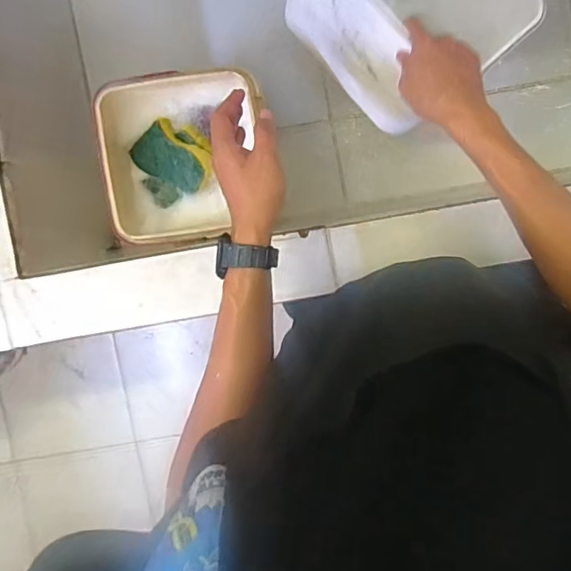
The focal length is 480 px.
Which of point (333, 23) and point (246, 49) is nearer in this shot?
point (333, 23)

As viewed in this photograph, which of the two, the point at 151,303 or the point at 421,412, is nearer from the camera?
the point at 421,412

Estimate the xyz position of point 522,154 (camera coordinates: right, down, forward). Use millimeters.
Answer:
(217, -119, 391)

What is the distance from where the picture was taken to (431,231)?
52.9 centimetres

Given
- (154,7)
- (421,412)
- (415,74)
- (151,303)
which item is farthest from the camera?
(154,7)

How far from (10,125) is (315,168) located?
1.291ft

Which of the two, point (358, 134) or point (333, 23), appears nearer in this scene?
point (333, 23)

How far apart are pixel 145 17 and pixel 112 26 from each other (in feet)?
0.185

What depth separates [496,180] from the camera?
39.3cm

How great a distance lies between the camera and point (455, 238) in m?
0.525

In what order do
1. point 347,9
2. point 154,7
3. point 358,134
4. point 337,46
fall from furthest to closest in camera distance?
point 154,7 → point 358,134 → point 337,46 → point 347,9

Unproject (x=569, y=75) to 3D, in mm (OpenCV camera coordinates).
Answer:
(440, -323, 626)

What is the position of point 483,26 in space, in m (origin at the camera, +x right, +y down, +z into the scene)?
(0.235, -0.309, 0.493)

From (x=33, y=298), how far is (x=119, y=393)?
1076 mm

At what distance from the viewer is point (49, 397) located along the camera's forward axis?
69.87 inches

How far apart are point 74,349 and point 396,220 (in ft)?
4.513

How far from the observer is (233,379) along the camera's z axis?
459 millimetres

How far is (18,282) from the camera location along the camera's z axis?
666mm

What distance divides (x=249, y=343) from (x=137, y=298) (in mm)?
229

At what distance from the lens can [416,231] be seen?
53.3cm

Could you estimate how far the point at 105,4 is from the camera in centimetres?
81.5

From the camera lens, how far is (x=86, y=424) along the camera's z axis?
1750 mm

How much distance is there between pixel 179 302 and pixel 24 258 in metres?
0.195
